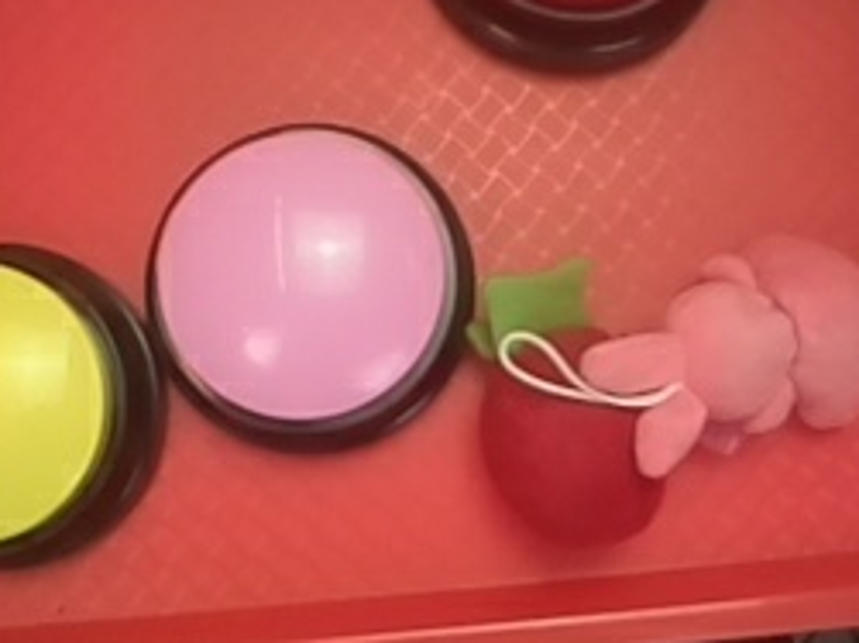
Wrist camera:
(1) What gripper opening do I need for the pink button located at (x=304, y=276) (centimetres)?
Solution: The pink button located at (x=304, y=276): about 8.1 centimetres.
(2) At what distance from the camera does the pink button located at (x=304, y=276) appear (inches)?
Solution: Estimated at 10.9 inches.
